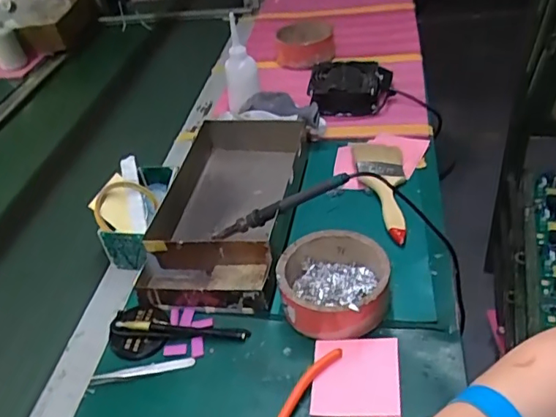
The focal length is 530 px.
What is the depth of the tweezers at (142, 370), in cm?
57.1
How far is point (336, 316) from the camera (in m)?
0.568
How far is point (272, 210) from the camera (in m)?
0.642
